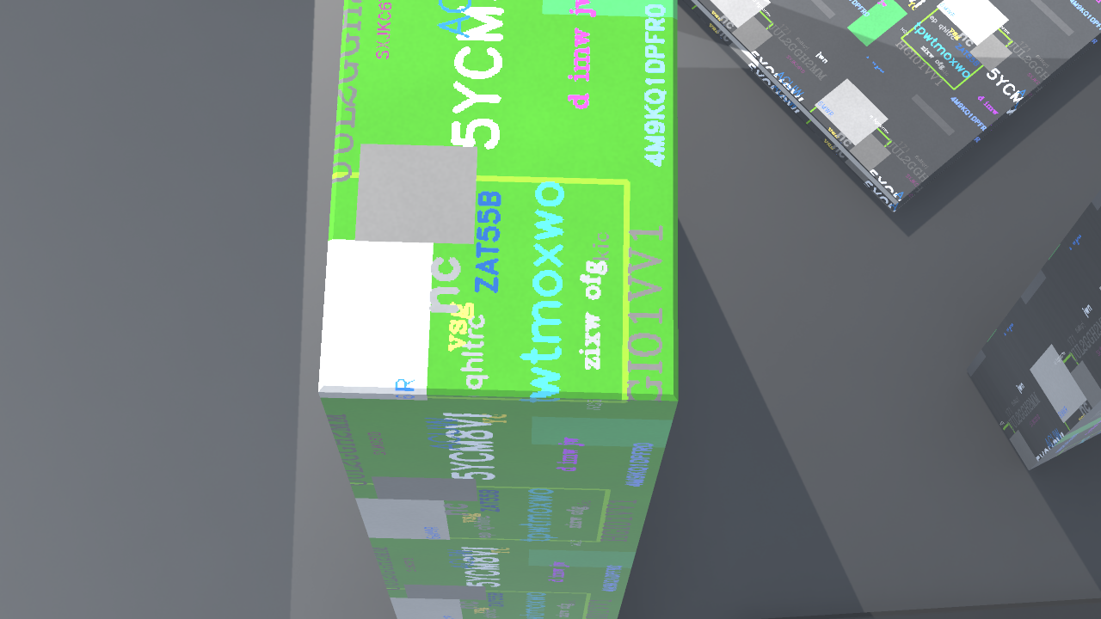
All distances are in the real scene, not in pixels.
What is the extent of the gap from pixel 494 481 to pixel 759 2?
328mm

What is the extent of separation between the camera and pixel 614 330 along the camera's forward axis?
0.287 m

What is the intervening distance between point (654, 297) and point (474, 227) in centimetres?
3.1

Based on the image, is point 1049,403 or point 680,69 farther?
point 680,69

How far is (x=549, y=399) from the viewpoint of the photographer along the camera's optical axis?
28.5 centimetres

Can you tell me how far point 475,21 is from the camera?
1.000 ft

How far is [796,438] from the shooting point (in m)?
0.581

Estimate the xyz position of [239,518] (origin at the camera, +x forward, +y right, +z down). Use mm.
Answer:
(570, -96, 65)

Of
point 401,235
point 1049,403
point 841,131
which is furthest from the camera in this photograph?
point 841,131

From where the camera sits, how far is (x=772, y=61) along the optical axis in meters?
0.615

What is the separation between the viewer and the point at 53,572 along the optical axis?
1.848ft

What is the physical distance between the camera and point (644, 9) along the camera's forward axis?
0.306 metres

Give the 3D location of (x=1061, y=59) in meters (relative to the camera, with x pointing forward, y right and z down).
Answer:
(0.616, 0.170, -0.083)

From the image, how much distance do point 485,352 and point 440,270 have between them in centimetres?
1.5

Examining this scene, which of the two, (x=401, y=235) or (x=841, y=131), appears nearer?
(x=401, y=235)

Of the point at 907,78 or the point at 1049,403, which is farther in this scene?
the point at 907,78

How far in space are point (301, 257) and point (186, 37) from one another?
90mm

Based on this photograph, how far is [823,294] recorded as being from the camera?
23.53 inches

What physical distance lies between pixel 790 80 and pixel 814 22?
0.076 ft

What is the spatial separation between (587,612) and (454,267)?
184 mm

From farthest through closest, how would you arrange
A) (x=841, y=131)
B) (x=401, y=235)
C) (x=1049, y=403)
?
1. (x=841, y=131)
2. (x=1049, y=403)
3. (x=401, y=235)

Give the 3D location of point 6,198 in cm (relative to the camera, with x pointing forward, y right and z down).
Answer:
(60.4, -17.8, -3.6)

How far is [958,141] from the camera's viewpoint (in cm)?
60.6
